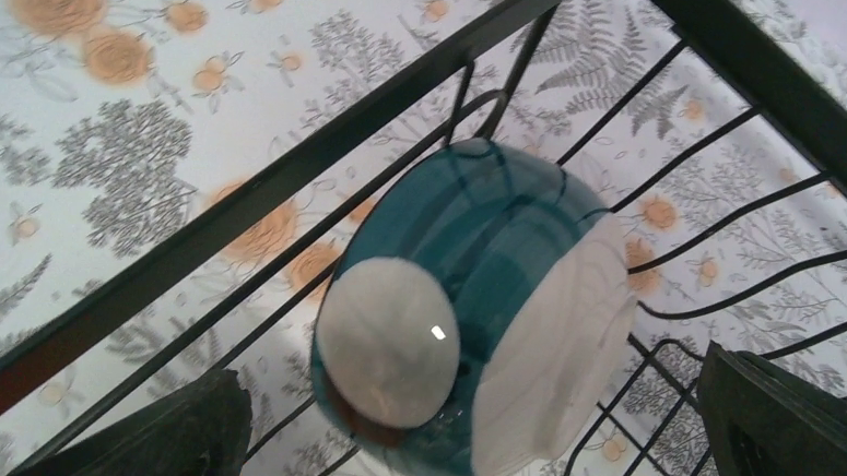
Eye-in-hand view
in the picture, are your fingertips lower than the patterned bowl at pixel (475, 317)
yes
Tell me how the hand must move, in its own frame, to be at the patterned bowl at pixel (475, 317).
right: 0 mm / up: 6 mm / forward: 18 mm
